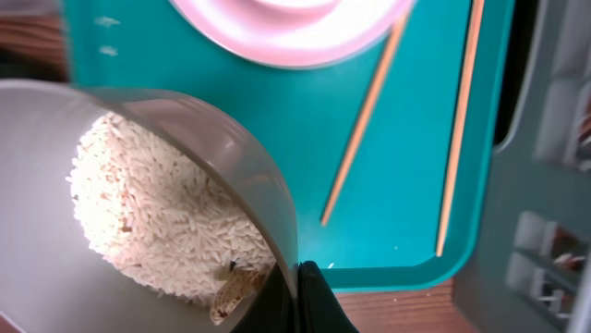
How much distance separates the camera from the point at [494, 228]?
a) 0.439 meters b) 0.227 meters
b
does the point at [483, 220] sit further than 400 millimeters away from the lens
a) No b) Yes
a
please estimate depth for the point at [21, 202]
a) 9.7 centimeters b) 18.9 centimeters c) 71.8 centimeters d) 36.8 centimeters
a
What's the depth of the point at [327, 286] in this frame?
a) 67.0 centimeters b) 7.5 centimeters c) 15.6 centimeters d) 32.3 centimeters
b
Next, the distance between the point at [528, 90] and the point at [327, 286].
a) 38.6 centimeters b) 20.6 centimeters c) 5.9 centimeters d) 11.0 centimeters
b
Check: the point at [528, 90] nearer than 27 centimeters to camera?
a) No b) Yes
b
